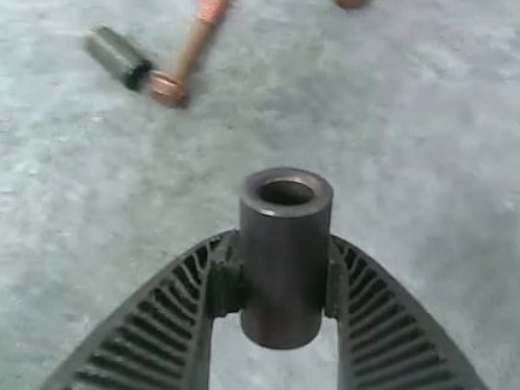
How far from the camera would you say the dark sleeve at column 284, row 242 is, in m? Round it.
About 0.11 m.
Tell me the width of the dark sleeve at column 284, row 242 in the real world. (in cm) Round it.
About 2 cm.
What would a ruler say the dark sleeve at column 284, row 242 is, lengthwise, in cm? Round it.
About 4 cm.
